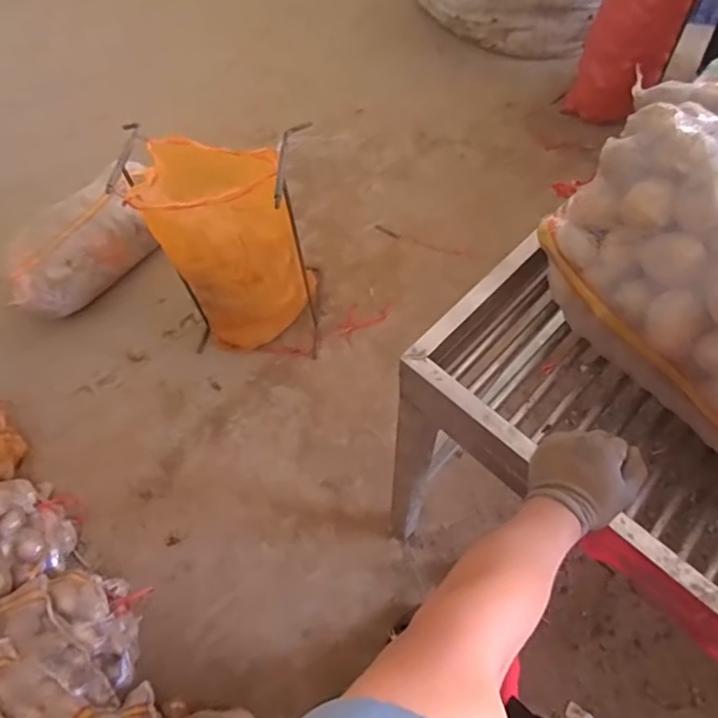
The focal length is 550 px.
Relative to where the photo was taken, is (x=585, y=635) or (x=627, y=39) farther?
(x=627, y=39)

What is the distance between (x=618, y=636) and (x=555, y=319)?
1.014 metres

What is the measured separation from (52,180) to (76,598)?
1.841 meters

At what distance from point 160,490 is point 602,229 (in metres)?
1.388

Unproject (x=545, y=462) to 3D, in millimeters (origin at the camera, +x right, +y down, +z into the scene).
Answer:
(207, 114, 598)

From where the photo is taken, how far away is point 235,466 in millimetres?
1626

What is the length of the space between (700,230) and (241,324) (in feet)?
4.376

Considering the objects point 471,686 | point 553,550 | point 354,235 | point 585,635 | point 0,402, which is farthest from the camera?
point 354,235

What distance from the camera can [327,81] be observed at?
2.470 metres

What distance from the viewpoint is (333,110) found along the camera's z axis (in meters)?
2.387

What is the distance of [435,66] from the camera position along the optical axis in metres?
2.358

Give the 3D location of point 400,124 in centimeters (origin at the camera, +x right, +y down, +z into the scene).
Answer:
(17.4, -97.5, 227.4)

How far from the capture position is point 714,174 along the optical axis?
556mm

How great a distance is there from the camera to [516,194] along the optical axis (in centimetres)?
186.6

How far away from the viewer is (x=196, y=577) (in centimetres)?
148.2

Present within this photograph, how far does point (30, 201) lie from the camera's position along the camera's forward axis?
7.992ft

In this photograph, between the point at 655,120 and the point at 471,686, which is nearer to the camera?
the point at 471,686

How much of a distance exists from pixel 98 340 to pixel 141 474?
490 mm

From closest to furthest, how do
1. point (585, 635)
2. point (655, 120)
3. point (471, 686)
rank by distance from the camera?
1. point (471, 686)
2. point (655, 120)
3. point (585, 635)

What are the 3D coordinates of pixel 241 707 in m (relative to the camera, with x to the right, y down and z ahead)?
(-0.275, 0.821, 1.330)

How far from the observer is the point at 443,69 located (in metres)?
2.345

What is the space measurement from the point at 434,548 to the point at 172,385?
91.9cm

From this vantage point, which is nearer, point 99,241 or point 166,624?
point 166,624
